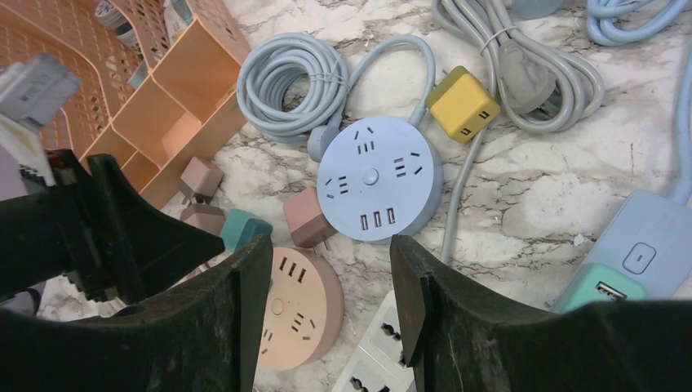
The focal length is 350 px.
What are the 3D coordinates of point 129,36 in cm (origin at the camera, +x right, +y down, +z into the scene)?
(-30.9, -22.9, 49.3)

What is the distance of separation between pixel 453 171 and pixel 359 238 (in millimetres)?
96

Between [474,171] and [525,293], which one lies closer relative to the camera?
[525,293]

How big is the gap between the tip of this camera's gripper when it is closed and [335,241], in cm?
18.8

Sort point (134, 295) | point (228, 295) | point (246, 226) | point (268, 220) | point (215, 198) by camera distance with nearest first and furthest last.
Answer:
point (228, 295), point (134, 295), point (246, 226), point (268, 220), point (215, 198)

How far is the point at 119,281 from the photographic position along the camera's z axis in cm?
22.8

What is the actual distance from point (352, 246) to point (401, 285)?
0.674 ft

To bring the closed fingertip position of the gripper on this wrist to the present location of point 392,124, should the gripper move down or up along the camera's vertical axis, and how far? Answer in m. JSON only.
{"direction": "up", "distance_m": 0.080}

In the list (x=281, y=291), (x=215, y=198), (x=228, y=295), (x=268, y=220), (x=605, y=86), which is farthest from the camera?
(x=215, y=198)

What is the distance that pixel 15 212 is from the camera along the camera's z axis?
0.677 feet

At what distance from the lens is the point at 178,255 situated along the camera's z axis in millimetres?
263

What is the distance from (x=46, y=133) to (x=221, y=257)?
1.221 feet

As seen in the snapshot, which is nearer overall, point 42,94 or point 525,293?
point 42,94

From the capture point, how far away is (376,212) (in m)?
0.290

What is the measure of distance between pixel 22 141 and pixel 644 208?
366 millimetres

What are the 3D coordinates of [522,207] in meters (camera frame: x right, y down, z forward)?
(0.130, 0.007, 0.264)

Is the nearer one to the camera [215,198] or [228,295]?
[228,295]

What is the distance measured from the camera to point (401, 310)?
0.124 m

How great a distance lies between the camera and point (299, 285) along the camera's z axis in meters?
0.312

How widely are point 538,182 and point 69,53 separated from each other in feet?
2.192

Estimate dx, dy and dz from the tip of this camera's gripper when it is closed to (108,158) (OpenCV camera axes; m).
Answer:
(-0.137, -0.042, 0.060)

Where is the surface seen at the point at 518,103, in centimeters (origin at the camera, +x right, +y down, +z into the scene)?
(11.8, -6.6, 24.4)

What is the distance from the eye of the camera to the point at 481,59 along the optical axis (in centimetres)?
29.9

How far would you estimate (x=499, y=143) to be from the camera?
28.0 cm

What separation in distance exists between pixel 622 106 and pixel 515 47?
8.5 cm

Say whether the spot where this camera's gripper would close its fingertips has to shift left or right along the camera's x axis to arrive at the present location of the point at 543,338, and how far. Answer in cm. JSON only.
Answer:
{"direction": "right", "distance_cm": 3.1}

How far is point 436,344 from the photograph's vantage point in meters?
0.081
